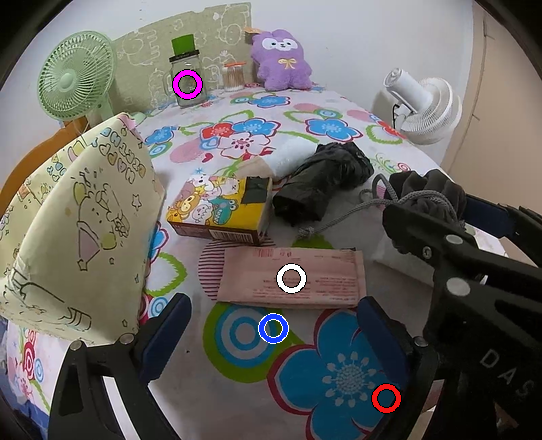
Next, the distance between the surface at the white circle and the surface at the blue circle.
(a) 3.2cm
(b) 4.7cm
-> a
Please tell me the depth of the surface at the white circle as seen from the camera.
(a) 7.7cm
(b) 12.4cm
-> b
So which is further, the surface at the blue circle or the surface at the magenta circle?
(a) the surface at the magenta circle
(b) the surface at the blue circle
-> a
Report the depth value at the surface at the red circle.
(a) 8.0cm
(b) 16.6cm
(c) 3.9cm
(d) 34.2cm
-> a
